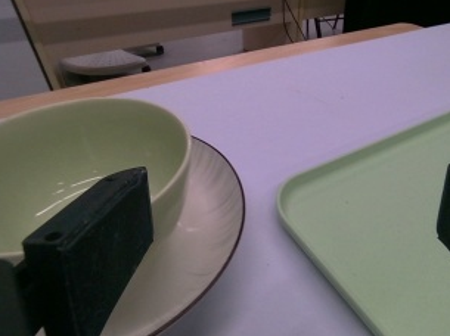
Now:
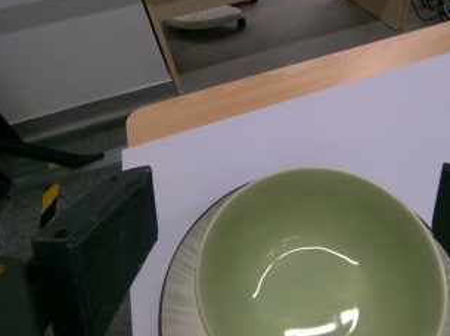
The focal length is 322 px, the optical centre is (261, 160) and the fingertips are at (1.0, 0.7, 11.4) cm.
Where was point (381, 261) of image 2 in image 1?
[153, 169]
